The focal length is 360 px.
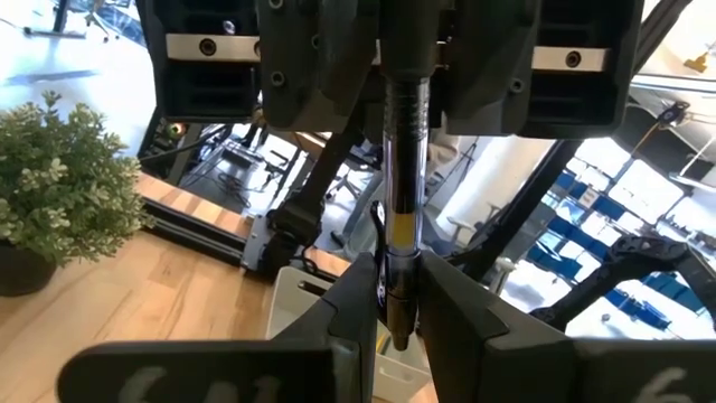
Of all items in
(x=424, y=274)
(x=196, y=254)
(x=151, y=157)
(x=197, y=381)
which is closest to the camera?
(x=197, y=381)

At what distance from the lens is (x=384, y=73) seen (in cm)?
8.0

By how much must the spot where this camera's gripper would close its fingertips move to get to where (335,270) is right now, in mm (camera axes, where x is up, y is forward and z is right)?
(-127, 705, -70)

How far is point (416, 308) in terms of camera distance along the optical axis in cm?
10.2

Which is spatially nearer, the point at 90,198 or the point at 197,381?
the point at 197,381

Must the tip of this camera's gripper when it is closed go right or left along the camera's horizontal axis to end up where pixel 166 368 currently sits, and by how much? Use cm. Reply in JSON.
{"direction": "left", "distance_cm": 3.0}

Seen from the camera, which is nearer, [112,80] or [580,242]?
[112,80]

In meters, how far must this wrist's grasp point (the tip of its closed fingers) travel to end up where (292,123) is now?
0.064

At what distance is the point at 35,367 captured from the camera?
1.172ft

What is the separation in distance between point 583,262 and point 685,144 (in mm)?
1820

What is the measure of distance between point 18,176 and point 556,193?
4763mm

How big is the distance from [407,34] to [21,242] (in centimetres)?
42.4

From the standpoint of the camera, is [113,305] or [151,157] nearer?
[113,305]

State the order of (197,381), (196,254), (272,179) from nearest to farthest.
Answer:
(197,381), (196,254), (272,179)

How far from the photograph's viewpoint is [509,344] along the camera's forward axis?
5.6cm

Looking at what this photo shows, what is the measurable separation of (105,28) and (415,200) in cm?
539.1

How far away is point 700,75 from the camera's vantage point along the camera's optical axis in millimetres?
2303

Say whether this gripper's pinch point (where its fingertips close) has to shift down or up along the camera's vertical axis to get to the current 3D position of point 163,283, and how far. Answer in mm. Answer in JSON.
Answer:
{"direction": "down", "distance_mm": 98}

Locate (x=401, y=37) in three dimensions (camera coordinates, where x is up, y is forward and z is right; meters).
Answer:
(0.035, 0.074, 0.008)

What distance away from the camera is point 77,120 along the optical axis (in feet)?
1.216

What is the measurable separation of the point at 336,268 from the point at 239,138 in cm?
274.5

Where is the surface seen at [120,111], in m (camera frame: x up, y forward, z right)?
(0.779, 2.983, -2.005)

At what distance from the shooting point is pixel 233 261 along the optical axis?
0.658 meters

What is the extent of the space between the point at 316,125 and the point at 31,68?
3891 mm

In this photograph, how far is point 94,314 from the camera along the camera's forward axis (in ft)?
1.434

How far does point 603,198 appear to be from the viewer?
4.305 meters

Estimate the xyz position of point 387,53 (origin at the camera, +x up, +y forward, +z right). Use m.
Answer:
(0.032, 0.077, 0.006)
